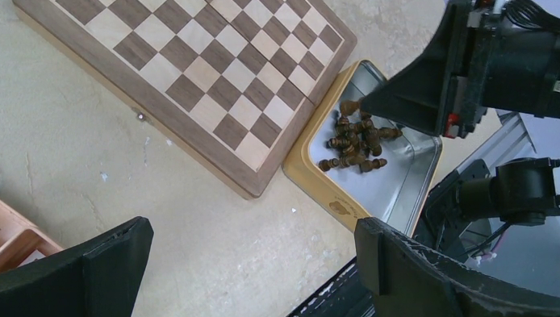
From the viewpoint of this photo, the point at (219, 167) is 14.1 in away.
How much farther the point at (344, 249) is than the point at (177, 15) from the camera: 3.0 in.
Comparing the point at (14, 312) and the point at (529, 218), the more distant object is the point at (529, 218).
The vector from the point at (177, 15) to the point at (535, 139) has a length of 29.4 in.
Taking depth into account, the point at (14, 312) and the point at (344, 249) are 16.1 in apart.
